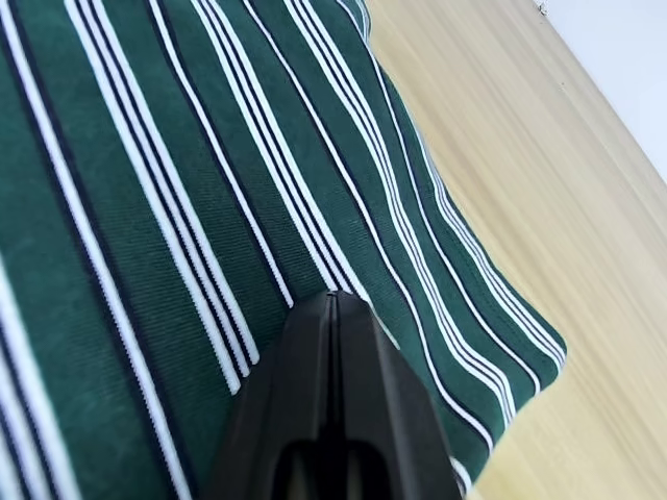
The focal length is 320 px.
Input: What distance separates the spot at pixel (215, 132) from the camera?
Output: Its depth is about 108 mm.
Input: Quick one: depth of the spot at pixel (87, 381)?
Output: I'd estimate 71 mm.
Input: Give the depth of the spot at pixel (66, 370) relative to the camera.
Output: Looks like 70 mm.
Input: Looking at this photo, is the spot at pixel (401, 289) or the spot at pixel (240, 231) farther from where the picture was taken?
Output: That would be the spot at pixel (401, 289).
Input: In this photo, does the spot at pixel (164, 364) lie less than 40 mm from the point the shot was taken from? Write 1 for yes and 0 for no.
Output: 0
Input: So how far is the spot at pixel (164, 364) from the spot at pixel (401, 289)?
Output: Best guess: 87 mm.
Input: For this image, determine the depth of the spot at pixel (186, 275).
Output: Looks like 88 mm.
